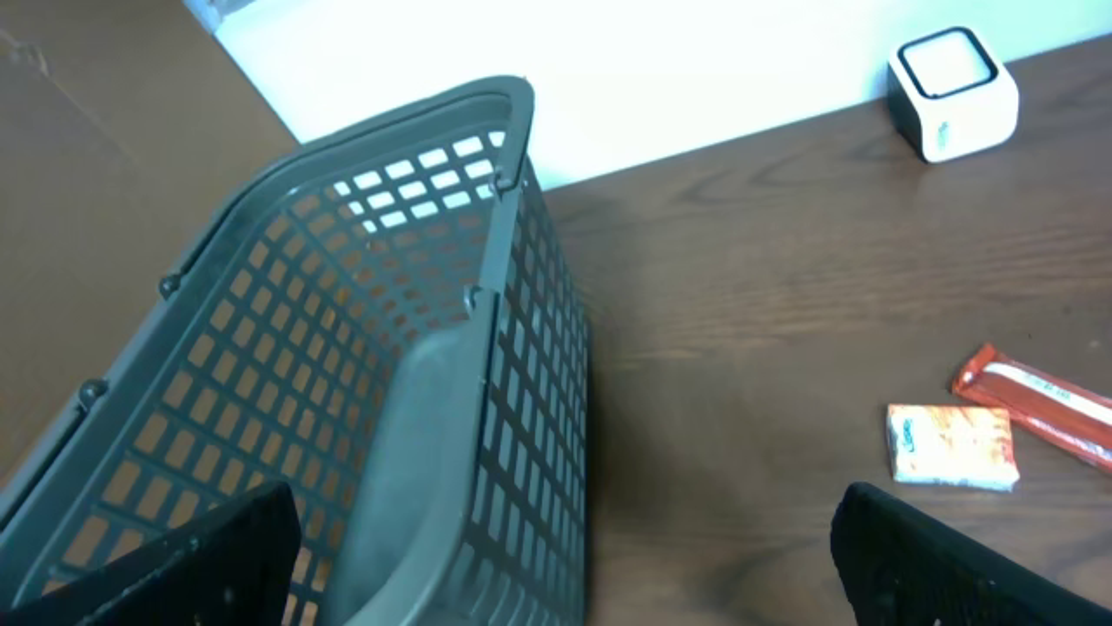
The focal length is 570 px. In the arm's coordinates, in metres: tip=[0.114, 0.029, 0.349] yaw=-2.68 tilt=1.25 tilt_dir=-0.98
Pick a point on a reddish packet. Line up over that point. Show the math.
Reddish packet: at (1060, 411)
Spot straight below the gripper: below the picture
Error right in the picture ≈ 0.242 m
Error up in the picture ≈ 0.176 m
Picture right, in the arm's axes = (cos(yaw), sin(yaw)) = (cos(-2.68), sin(-2.68)) = (-0.895, -0.445)
Picture up, in the arm's axes = (-sin(yaw), cos(yaw)) = (0.445, -0.895)
Move = error right * picture right + error up * picture up = 0.242 * (-0.895, -0.445) + 0.176 * (0.445, -0.895) = (-0.138, -0.265) m
New position = tip + move = (0.114, 0.029) + (-0.138, -0.265) = (-0.024, -0.236) m
Distance to move = sqrt((-0.138)^2 + (-0.265)^2) = 0.299 m
Lined up before the move (within 0.02 m)? 0.299 >= 0.02, so no
